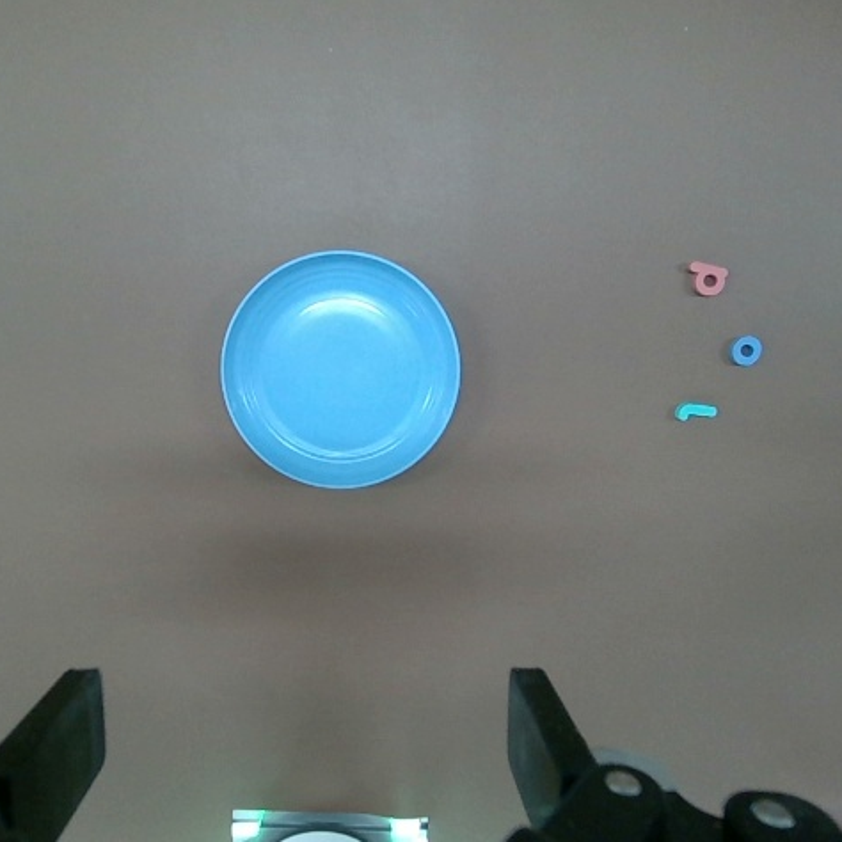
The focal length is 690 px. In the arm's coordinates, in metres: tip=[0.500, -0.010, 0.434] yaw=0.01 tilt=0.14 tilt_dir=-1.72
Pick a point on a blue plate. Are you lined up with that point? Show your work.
Blue plate: at (340, 361)
Where the gripper would land: (350, 383)
Gap right in the picture: about -0.008 m
Gap up in the picture: about 0.019 m
Picture right, in the arm's axes = (cos(yaw), sin(yaw)) = (cos(0.01), sin(0.01)) = (1.000, 0.010)
Picture up, in the arm's axes = (-sin(yaw), cos(yaw)) = (-0.010, 1.000)
Move = gap right * picture right + gap up * picture up = -0.008 * (1.000, 0.010) + 0.019 * (-0.010, 1.000) = (-0.008, 0.019) m
New position = tip + move = (0.500, -0.010) + (-0.008, 0.019) = (0.492, 0.009) m
Distance to move = sqrt((-0.008)^2 + 0.019^2) = 0.021 m
Lined up (within 0.02 m)? 0.021 >= 0.02, so no
